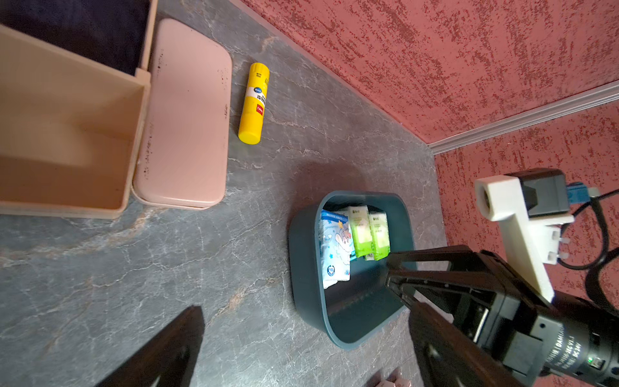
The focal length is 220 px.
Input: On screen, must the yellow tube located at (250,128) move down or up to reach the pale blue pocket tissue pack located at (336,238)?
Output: down
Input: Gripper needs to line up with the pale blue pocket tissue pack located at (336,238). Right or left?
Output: right
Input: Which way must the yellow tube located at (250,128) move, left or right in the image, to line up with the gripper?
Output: right
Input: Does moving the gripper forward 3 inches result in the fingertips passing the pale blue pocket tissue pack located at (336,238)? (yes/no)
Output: no
